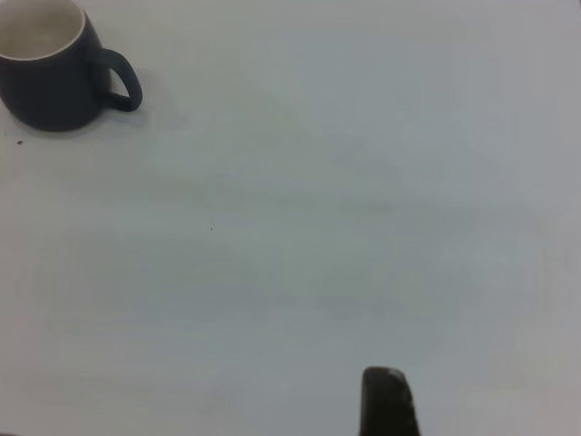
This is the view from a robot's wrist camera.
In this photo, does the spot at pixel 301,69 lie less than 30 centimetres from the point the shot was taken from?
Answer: Nope.
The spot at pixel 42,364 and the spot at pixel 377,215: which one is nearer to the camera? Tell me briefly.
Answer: The spot at pixel 42,364, it seems.
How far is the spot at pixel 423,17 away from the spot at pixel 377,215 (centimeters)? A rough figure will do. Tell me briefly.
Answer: About 24 centimetres, straight-line.
